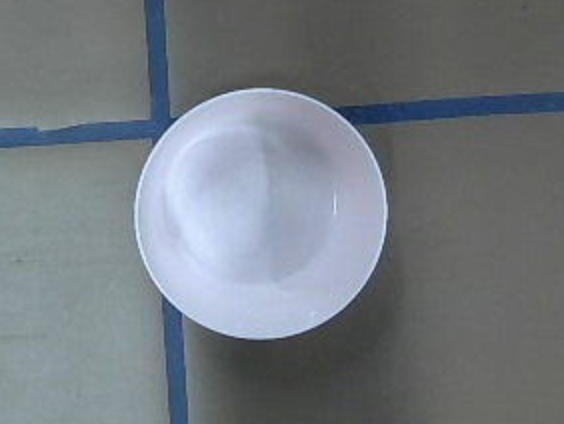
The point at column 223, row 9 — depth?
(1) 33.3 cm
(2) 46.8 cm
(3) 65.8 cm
2
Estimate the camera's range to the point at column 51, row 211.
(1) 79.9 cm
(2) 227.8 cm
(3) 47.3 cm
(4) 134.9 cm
3
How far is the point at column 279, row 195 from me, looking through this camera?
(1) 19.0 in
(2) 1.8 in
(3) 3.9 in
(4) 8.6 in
1
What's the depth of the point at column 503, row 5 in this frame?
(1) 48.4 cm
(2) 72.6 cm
1
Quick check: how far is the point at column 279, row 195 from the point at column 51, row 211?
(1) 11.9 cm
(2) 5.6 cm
1
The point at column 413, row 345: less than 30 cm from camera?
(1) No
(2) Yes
1
